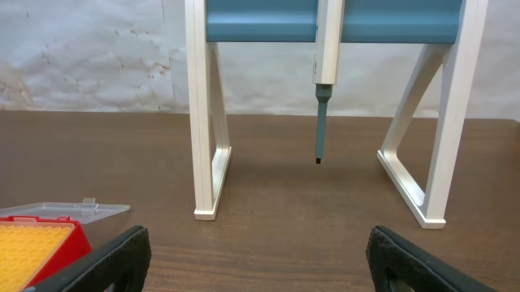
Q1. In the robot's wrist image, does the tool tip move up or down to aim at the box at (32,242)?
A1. The answer is down.

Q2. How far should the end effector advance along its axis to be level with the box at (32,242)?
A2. Around 3.7 inches forward.

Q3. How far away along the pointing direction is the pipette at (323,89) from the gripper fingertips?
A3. 8.0 inches ahead.

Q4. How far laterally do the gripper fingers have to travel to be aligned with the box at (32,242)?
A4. About 8.1 inches to the left.

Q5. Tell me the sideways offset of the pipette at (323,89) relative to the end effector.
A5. Looks like 2.5 inches to the right.

